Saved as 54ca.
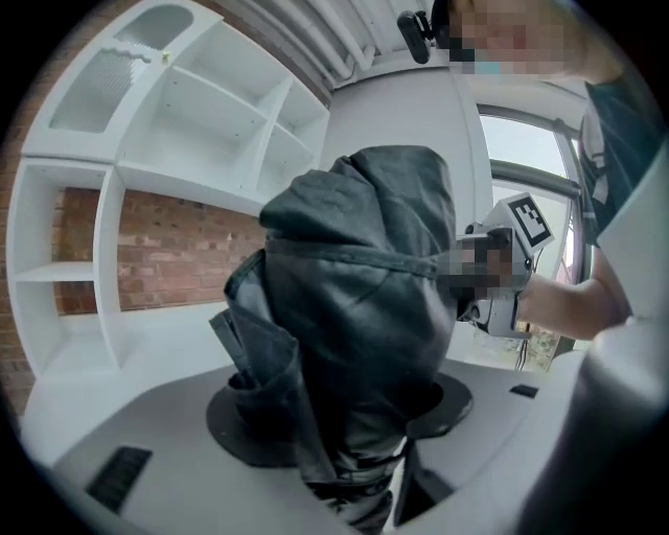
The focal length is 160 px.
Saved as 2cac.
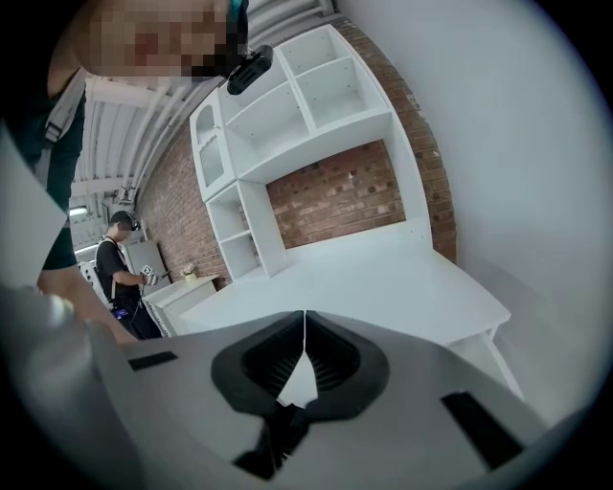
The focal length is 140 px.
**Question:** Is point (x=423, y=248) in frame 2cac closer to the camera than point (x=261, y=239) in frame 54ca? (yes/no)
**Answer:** yes

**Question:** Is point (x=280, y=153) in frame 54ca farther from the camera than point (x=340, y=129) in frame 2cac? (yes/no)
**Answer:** yes

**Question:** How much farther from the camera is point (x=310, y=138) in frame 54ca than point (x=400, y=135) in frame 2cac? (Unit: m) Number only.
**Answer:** 0.31

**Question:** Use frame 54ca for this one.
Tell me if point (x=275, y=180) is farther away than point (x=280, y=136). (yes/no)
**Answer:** yes

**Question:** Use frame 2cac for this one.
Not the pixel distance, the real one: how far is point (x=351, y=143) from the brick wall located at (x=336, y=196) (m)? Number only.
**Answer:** 0.29

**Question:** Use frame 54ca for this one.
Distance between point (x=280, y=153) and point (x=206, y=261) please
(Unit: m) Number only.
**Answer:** 0.61

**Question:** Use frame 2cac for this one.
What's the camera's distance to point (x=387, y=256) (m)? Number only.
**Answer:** 0.51

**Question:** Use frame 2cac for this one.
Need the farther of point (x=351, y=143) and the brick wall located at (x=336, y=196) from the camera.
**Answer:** brick wall located at (x=336, y=196)

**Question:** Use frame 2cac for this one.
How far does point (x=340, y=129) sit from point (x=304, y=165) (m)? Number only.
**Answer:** 0.30

